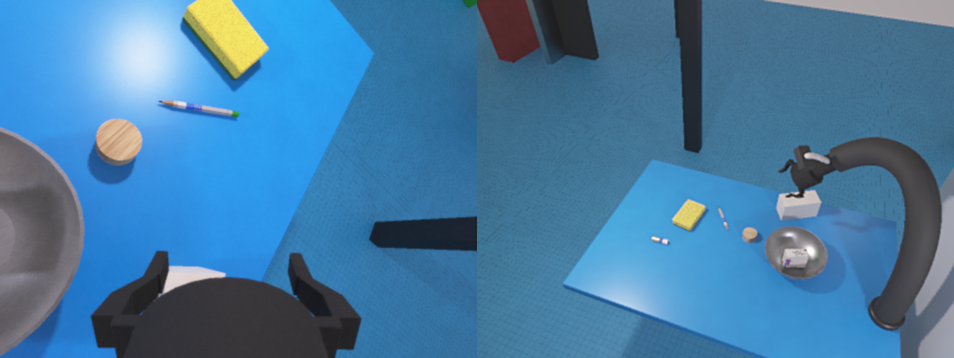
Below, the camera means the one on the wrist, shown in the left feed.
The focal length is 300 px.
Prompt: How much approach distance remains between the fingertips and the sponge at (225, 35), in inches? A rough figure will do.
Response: 11 inches ahead.

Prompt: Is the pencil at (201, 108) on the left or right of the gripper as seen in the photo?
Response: My answer: left.

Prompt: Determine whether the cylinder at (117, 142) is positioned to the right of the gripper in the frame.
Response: Nope.

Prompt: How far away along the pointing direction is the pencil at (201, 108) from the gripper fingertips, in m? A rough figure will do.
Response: Estimated 0.22 meters.

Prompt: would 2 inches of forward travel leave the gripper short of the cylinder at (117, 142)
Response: Yep.

